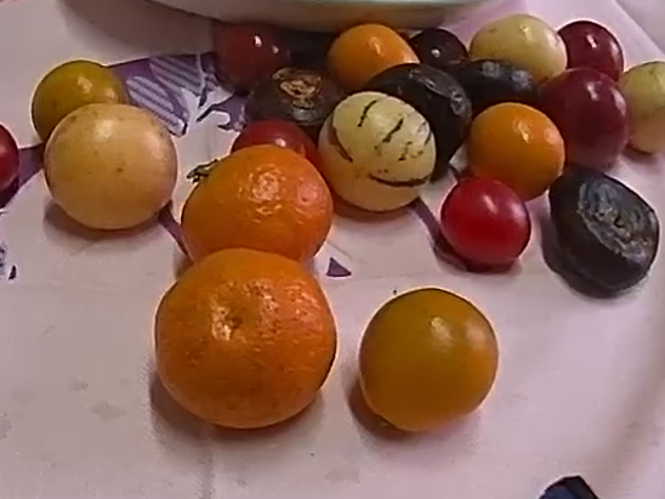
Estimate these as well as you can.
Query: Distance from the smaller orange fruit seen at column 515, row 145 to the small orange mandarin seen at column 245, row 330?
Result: 13.7 cm.
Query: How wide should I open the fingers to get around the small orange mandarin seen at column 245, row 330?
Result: 4.5 cm.
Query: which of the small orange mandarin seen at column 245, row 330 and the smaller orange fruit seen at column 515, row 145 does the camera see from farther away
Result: The smaller orange fruit.
